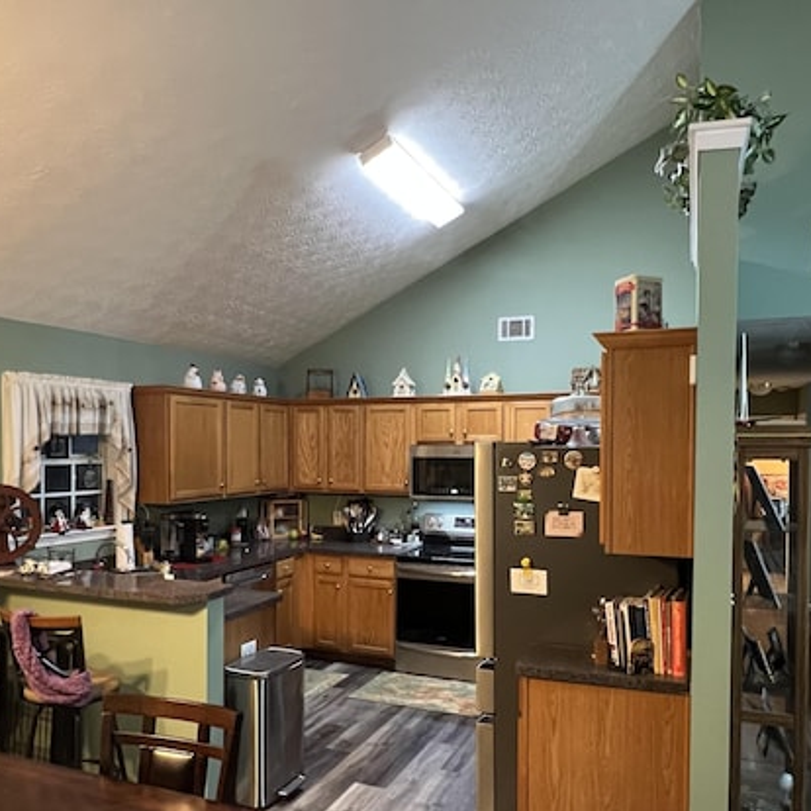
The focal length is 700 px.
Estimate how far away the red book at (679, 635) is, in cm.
251.2
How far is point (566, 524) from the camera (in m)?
2.897
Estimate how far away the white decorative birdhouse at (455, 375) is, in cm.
588.3
